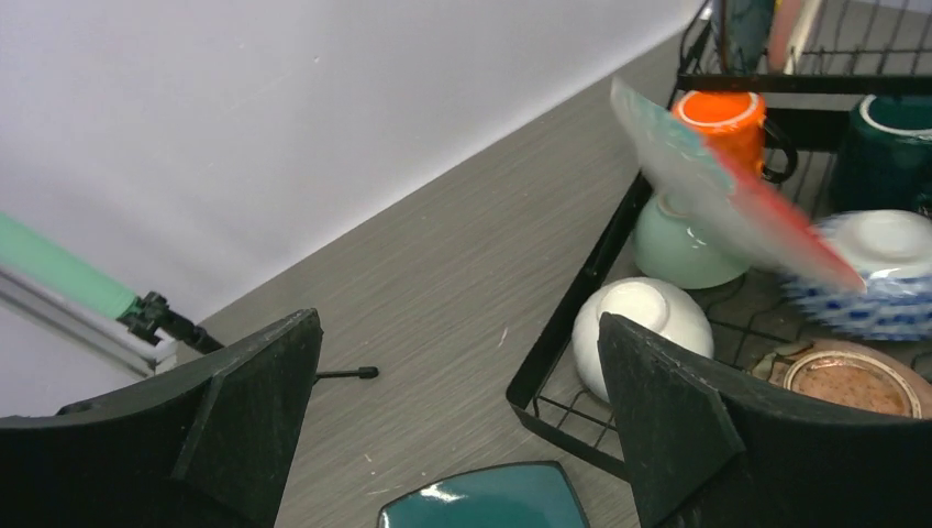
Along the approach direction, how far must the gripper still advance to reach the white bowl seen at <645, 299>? 14.0 centimetres
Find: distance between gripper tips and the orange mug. 42.3 centimetres
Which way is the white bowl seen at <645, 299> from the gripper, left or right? right
